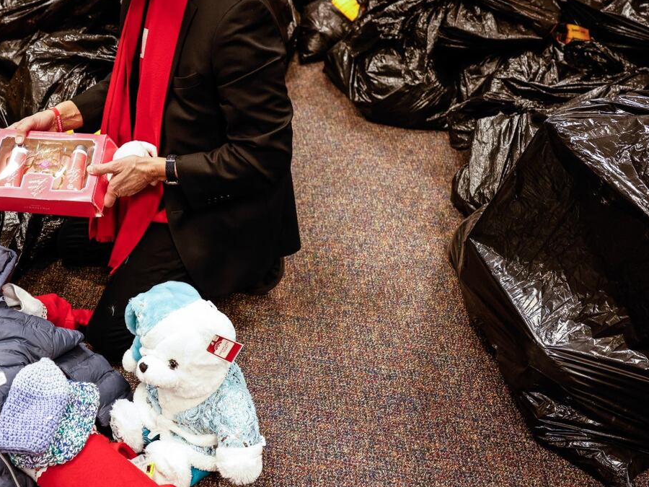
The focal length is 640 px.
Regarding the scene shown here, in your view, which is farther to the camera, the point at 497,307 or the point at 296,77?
the point at 296,77

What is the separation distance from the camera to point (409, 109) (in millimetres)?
2476

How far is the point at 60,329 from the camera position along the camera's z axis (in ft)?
4.29

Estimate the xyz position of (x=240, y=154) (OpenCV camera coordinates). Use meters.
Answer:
(-0.18, -0.19, 1.36)

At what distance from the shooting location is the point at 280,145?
1395mm

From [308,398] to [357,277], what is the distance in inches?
18.2

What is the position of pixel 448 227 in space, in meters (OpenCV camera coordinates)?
(0.39, -0.05, 2.09)

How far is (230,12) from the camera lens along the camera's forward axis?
1255 mm

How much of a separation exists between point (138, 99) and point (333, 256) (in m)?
0.81

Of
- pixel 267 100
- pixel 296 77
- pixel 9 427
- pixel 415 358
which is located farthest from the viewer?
pixel 296 77

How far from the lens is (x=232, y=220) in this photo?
4.87 feet

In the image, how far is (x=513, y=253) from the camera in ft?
5.07

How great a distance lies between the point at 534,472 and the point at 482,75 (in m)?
1.47

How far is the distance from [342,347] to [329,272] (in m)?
0.29

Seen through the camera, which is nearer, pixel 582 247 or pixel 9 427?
pixel 9 427

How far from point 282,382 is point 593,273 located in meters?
0.73

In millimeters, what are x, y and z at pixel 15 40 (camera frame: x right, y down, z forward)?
(-1112, -729, 2146)

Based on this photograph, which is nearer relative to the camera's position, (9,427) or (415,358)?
(9,427)

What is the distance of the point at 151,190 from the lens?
142cm

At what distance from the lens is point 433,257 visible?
197 cm

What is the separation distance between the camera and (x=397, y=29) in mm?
2395

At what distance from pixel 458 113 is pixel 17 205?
1.61 meters

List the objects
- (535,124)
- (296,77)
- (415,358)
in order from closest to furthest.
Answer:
(415,358)
(535,124)
(296,77)
